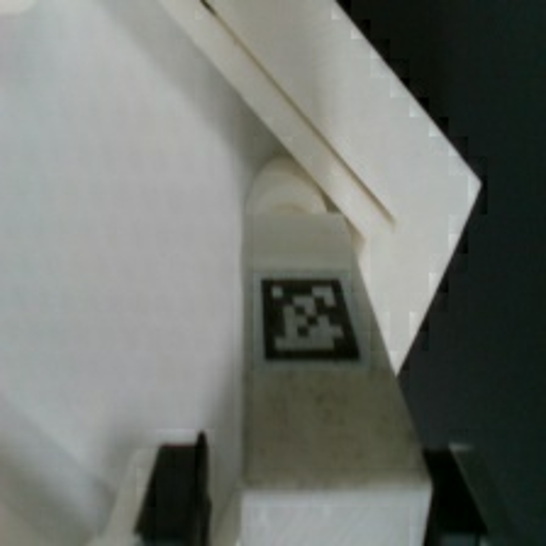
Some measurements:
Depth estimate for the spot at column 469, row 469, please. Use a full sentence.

From the viewpoint of this photo, the spot at column 469, row 469 is 8 cm away.

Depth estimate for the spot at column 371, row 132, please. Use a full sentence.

From the viewpoint of this photo, the spot at column 371, row 132 is 12 cm away.

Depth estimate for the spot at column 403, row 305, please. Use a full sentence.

From the viewpoint of this photo, the spot at column 403, row 305 is 13 cm away.

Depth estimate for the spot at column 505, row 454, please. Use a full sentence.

From the viewpoint of this photo, the spot at column 505, row 454 is 18 cm away.

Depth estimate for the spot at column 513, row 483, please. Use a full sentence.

From the viewpoint of this photo, the spot at column 513, row 483 is 18 cm away.

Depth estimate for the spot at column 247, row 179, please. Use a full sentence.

From the viewpoint of this photo, the spot at column 247, row 179 is 15 cm away.

